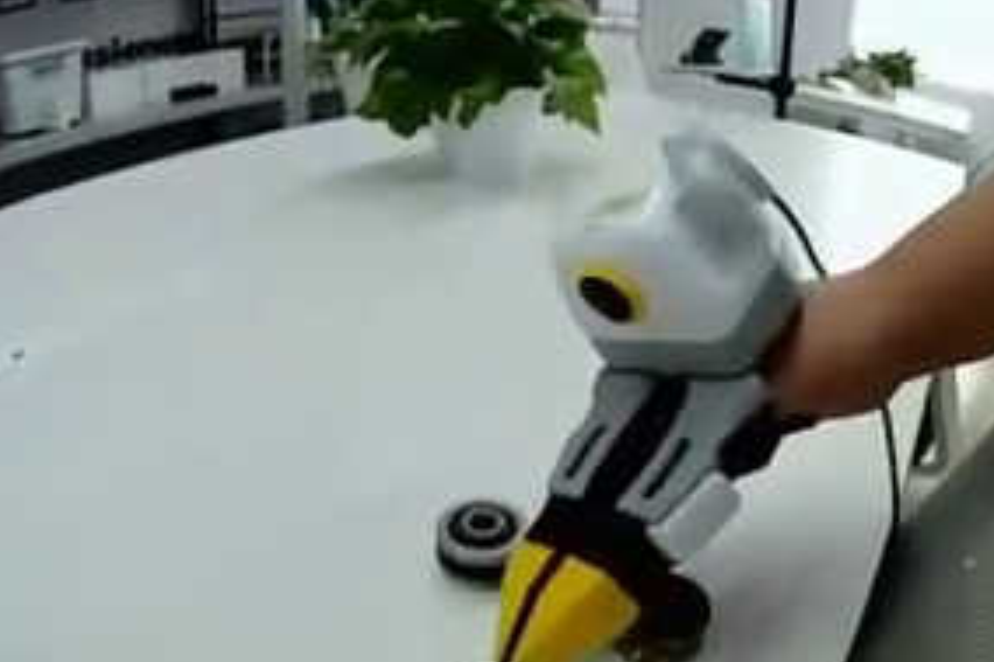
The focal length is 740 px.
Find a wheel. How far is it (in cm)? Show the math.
Location: (477, 537)
Edges: (458, 577), (490, 498)
Size in the image = √((490 − 458)² + (577 − 498)²) = 85 px
Physical size ≈ 3.9 cm
Depth = focal length × physical size / size in the image = 740 × 3.9 / 85 = 34.0 cm
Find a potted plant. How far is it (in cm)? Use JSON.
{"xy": [456, 47], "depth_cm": 82.8}
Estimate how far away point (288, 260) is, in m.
0.667
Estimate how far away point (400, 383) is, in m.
0.472
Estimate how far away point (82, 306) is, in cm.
57.2
